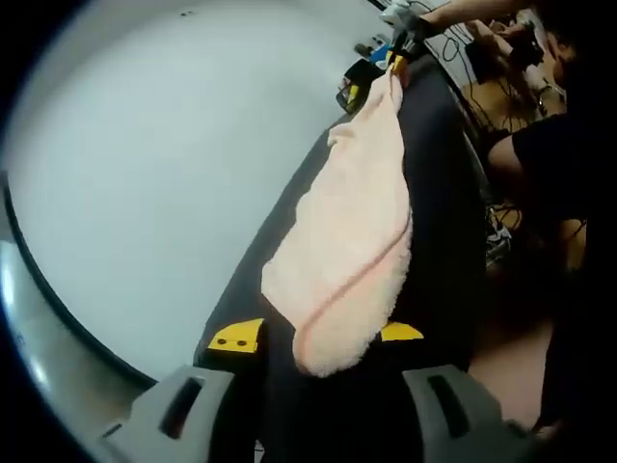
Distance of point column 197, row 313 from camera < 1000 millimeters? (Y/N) Y
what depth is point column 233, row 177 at approx. 721 millimeters
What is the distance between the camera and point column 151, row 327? approx. 466 millimeters
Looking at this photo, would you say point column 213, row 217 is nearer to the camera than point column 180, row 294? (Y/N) N
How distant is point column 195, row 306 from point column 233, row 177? approx. 491 millimeters
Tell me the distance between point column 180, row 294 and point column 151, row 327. approx. 173 millimeters
